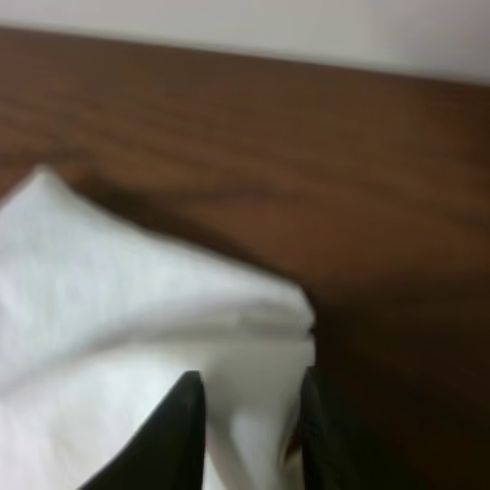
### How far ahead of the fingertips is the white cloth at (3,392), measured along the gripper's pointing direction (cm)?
approx. 2.9 centimeters

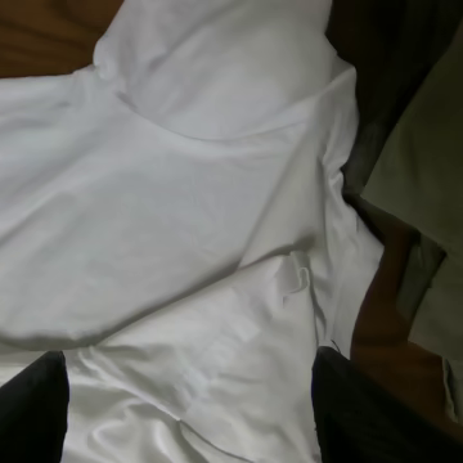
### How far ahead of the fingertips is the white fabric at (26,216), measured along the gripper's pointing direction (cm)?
approx. 23.4 centimeters

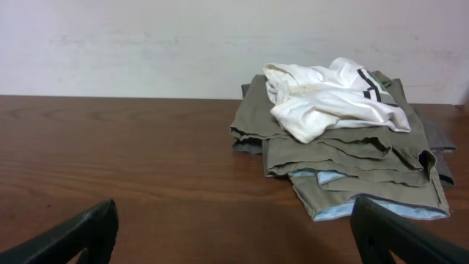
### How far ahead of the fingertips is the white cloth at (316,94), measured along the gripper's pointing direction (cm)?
approx. 29.0 centimeters

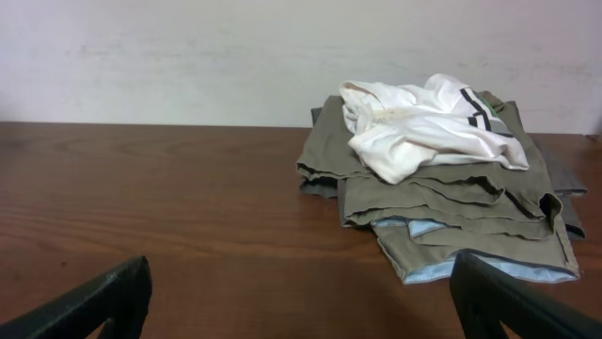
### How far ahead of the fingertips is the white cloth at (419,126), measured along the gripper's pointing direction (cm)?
approx. 27.5 centimeters

